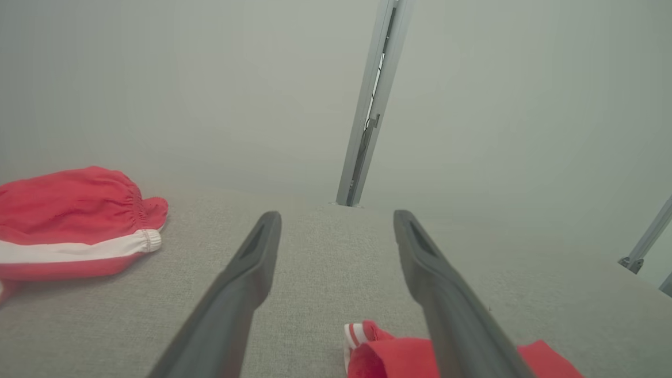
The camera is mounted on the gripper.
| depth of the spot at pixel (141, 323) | 21.0 cm |
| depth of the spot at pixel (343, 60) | 65.1 cm |
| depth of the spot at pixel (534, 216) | 84.2 cm |
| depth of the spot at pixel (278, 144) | 71.9 cm |
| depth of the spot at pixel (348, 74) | 66.4 cm |
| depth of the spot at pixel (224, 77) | 65.2 cm |
